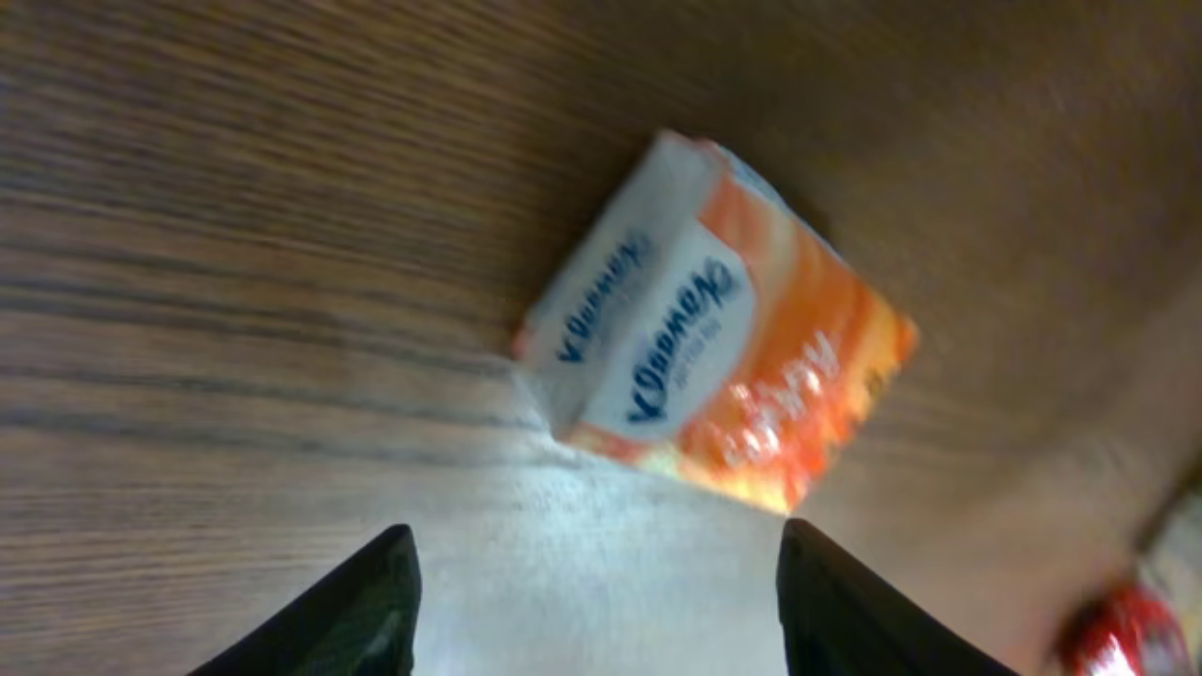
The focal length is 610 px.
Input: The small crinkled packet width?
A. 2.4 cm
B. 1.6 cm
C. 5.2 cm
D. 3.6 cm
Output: C. 5.2 cm
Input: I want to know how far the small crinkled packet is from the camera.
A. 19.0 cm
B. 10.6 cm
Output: B. 10.6 cm
